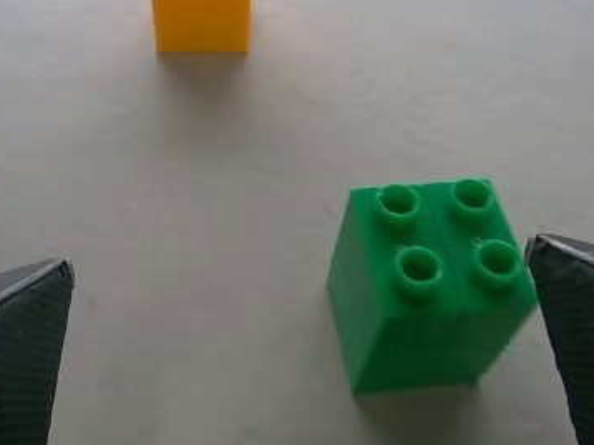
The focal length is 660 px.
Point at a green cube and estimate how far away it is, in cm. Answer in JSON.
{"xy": [430, 279], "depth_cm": 11.4}
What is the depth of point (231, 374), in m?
0.135
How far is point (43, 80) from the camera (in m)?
0.194
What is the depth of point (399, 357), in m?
0.123
